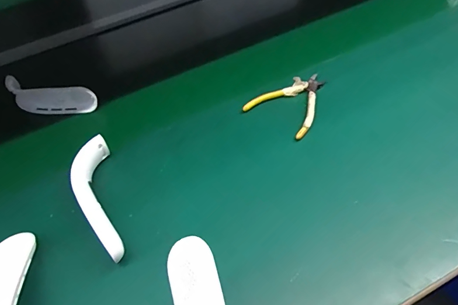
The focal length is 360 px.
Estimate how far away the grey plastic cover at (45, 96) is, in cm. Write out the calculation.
Opposite edges: (7, 89), (97, 103)
Real size ≈ 17.3 cm
Apparent size = √((97 − 7)² + (103 − 89)²) = 91 px
Depth = focal length × real size ÷ apparent size = 360 × 17.3 ÷ 91 = 68.4 cm
